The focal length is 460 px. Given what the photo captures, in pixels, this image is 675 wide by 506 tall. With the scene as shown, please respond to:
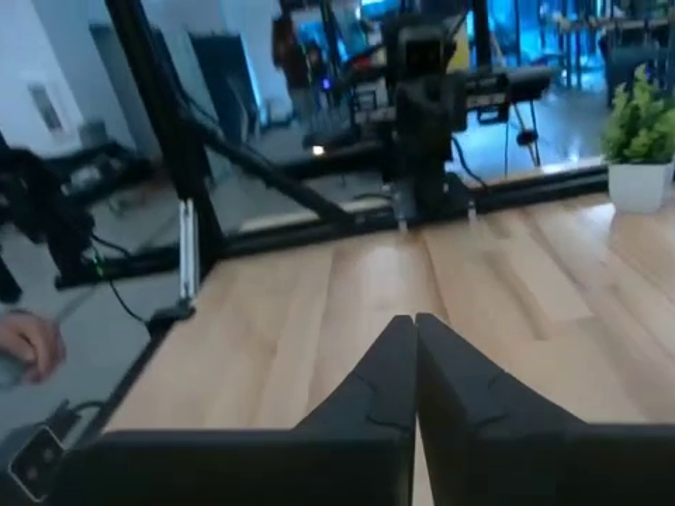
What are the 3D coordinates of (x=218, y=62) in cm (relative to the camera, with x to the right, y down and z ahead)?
(-100.4, -162.6, 398.9)

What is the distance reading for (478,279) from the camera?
20.07 inches

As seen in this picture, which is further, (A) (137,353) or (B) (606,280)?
(A) (137,353)

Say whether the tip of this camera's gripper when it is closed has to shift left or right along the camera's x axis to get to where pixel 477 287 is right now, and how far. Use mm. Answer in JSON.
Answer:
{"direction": "right", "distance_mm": 136}

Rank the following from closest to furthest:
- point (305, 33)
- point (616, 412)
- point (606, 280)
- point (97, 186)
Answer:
1. point (616, 412)
2. point (606, 280)
3. point (97, 186)
4. point (305, 33)

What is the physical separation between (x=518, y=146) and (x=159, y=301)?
1.045m

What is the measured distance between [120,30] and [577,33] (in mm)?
4142

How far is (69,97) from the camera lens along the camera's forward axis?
3.881 m

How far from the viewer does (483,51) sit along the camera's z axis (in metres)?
1.332

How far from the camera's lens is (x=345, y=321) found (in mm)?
497

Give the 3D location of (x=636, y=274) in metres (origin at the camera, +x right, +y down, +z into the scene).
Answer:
(0.308, 0.022, 0.447)

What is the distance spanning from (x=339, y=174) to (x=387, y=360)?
0.955 m

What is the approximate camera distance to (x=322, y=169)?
101.7 cm

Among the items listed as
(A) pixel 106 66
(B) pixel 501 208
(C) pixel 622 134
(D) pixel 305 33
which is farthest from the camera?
(A) pixel 106 66

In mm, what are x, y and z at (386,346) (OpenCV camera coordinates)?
(9, 17, 85)

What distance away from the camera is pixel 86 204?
763 millimetres

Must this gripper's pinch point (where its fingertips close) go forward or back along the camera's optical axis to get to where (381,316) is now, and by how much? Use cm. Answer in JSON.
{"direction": "forward", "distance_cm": 37.8}

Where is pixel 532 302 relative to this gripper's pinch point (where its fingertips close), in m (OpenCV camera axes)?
(0.178, 0.031, 0.339)

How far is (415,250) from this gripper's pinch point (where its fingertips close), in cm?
51.7

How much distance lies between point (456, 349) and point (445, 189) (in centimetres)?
62.9

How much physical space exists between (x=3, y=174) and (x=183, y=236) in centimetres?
26.1

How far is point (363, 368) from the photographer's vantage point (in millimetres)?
75

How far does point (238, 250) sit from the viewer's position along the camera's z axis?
737mm

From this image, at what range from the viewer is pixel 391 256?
0.614 meters

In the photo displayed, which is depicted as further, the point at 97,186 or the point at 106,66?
the point at 106,66

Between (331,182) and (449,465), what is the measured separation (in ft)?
3.142

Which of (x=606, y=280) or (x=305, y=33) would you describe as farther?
(x=305, y=33)
